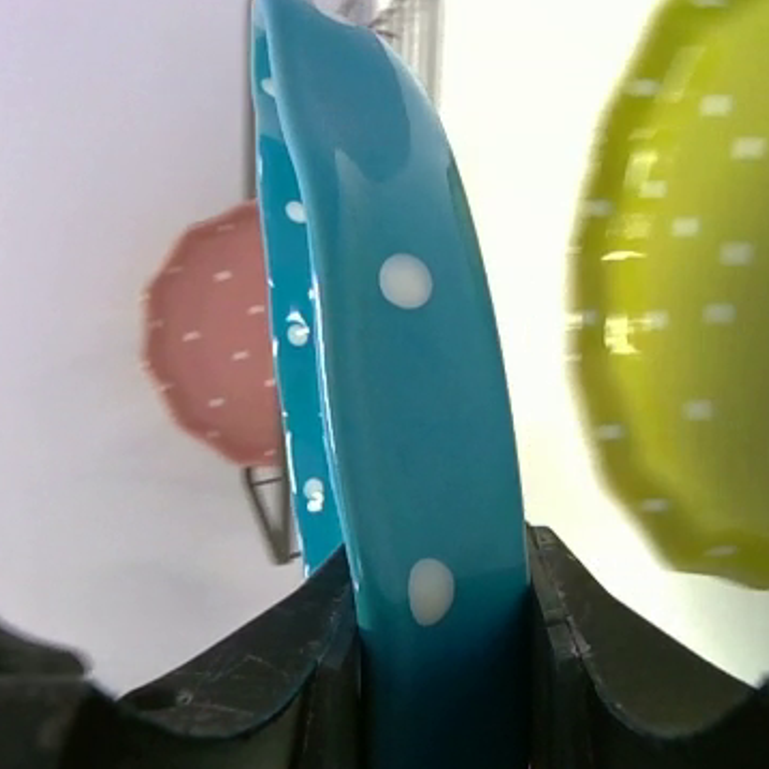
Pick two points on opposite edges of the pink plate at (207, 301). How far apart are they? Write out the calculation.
True size ≈ 16.3 cm
Edges: (195, 225), (219, 452)
Size in the image = √((219 − 195)² + (452 − 225)²) = 228 px
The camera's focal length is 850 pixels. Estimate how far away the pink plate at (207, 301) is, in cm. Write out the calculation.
Depth = focal length × true size ÷ size in the image = 850 × 16.3 ÷ 228 = 60.8 cm
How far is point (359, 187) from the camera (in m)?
0.106
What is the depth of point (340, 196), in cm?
10.5
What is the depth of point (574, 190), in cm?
39.0
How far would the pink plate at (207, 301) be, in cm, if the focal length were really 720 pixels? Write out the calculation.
Depth = focal length × true size ÷ size in the image = 720 × 16.3 ÷ 228 = 51.5 cm
